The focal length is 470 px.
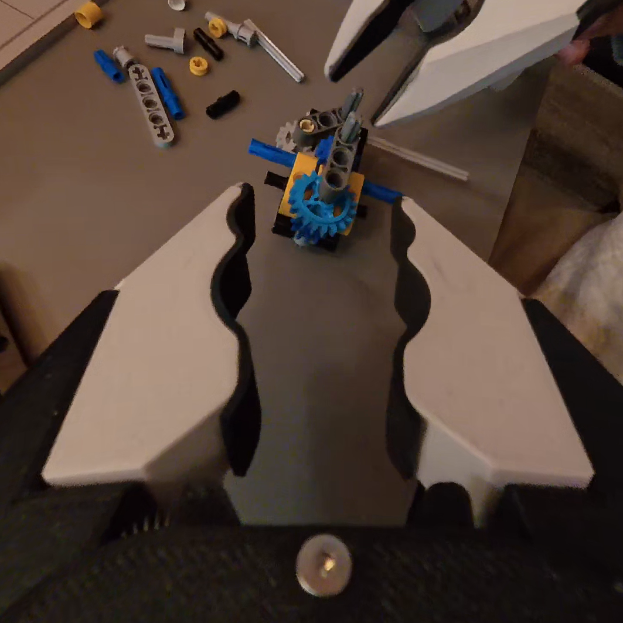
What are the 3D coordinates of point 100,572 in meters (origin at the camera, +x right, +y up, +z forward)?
(-0.022, -0.026, 0.055)

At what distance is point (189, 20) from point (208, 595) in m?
0.222

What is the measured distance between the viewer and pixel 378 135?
0.206 metres

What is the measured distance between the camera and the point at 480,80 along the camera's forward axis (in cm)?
13.3

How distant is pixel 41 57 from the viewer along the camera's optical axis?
0.576ft

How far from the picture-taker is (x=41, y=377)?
3.15 inches

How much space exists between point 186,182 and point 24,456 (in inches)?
5.03

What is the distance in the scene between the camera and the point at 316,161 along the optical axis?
15.1cm

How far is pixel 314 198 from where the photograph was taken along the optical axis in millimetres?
140

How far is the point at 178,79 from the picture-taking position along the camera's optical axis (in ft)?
0.617

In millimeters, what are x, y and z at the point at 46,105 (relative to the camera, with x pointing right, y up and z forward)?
(-99, 79, 171)

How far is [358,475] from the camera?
16.2 cm

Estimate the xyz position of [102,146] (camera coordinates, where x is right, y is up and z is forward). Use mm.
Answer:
(-77, 64, 172)

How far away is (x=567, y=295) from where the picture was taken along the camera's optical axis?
19.5 centimetres
